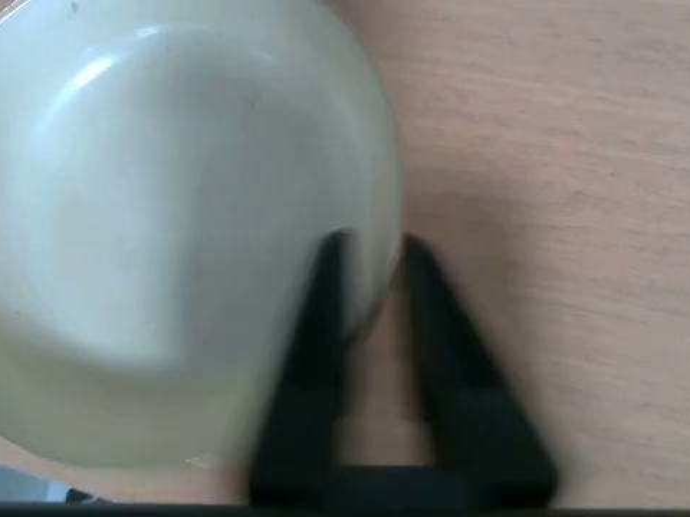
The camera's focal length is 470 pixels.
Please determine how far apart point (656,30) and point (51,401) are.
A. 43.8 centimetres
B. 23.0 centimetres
B. 23.0 centimetres
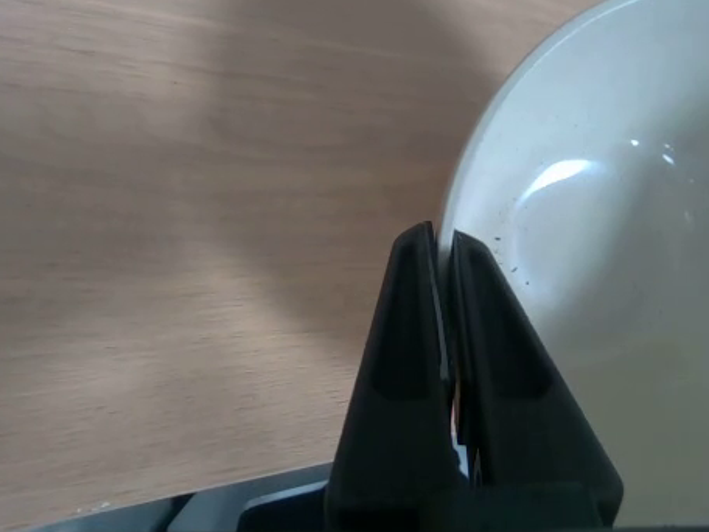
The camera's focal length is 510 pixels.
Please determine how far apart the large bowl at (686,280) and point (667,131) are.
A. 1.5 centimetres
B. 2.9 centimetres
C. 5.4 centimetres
C. 5.4 centimetres
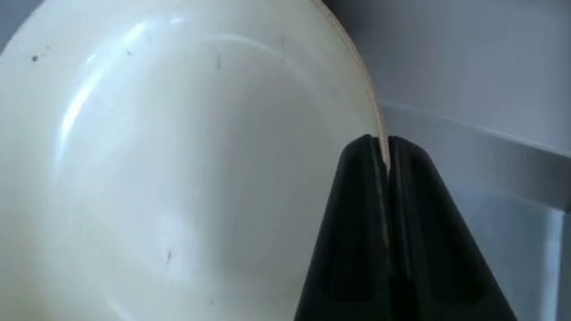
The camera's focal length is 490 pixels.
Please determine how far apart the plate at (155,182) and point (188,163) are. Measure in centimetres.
1.5 centimetres
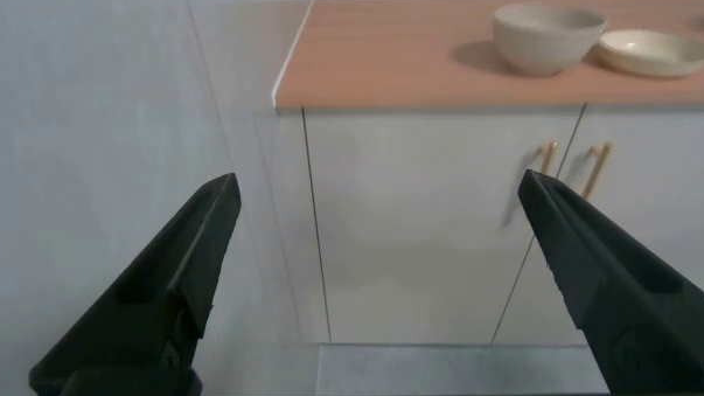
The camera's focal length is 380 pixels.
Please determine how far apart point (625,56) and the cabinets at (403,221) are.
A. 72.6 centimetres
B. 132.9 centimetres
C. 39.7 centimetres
C. 39.7 centimetres
